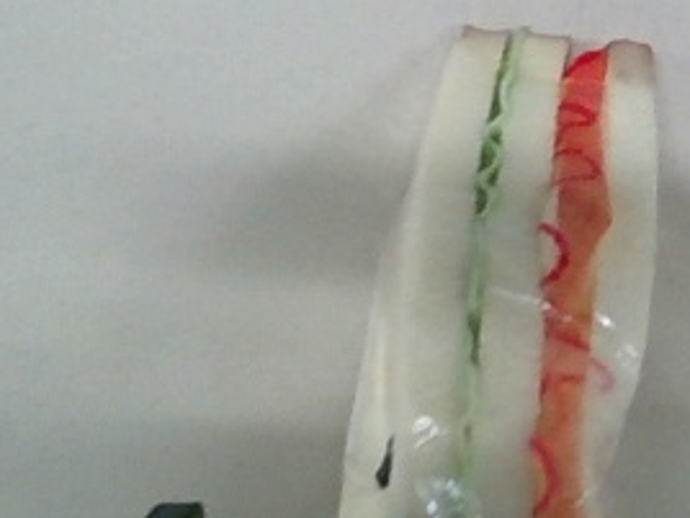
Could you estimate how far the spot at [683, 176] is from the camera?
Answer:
around 24.0 centimeters
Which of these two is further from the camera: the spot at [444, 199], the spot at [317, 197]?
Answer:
the spot at [317, 197]
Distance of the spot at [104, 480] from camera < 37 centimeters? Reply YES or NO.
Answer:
YES
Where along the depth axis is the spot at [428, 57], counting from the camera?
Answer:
around 23.8 centimeters
